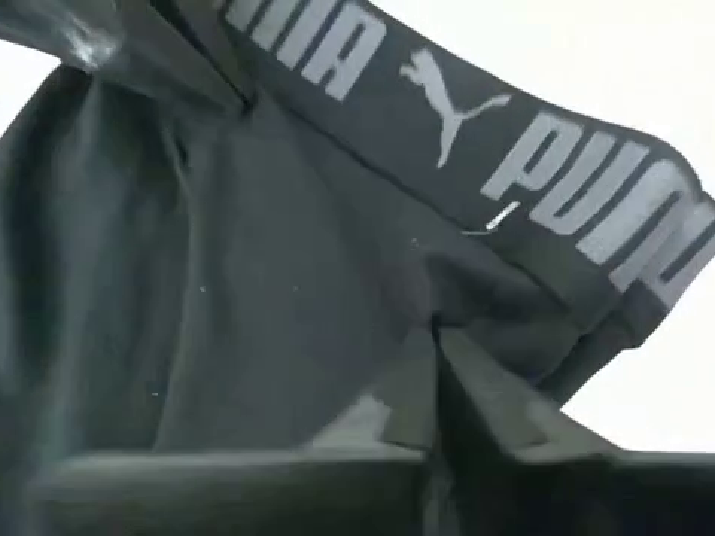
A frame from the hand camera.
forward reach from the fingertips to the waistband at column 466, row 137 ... 4 cm.
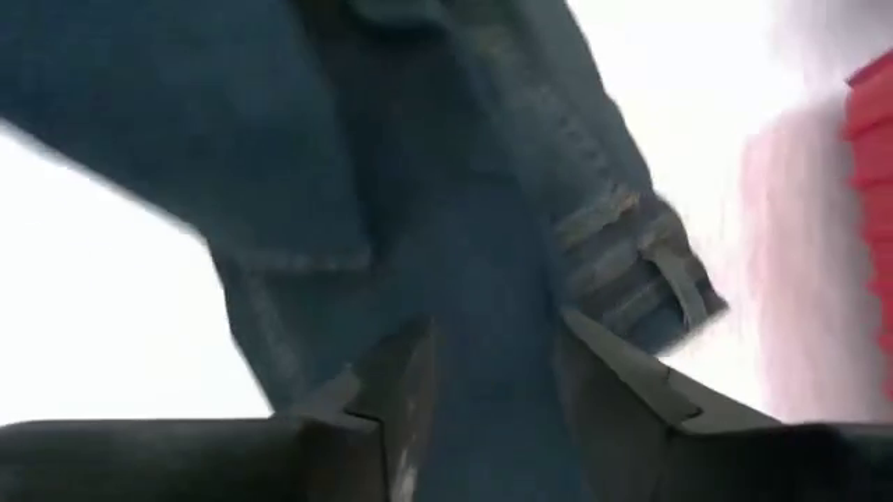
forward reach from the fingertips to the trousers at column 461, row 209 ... 17 cm.
